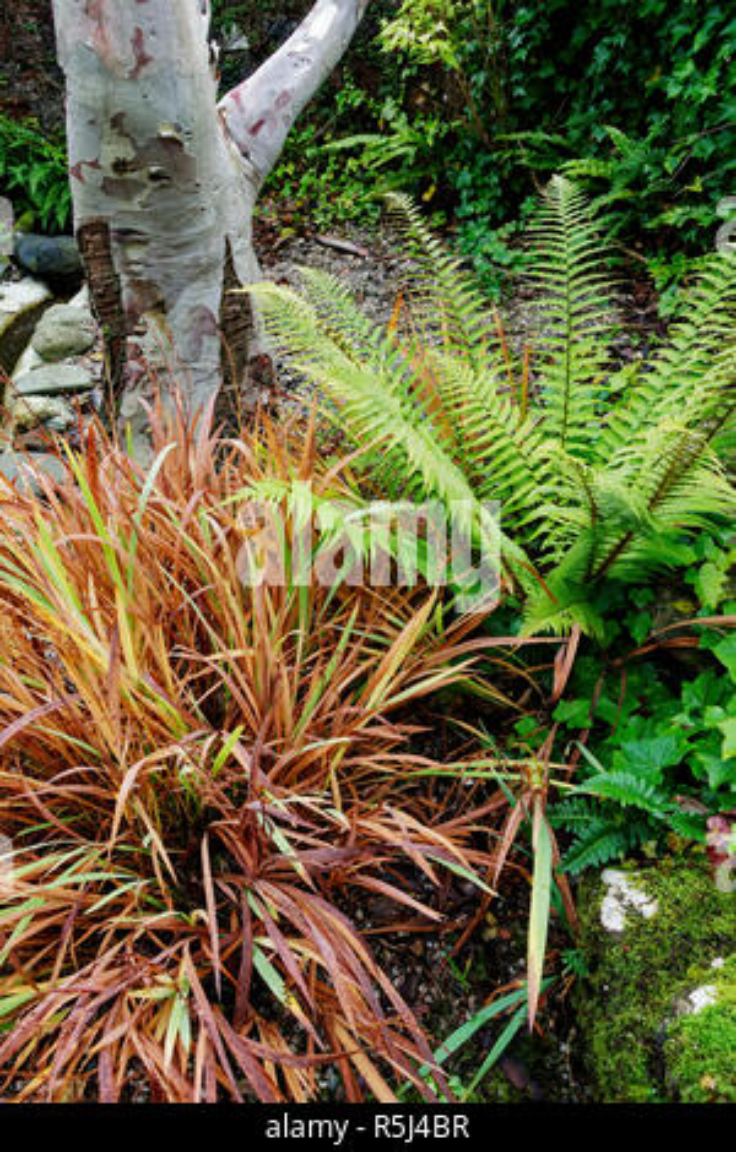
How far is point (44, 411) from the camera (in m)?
3.54
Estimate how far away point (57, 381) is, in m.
3.71
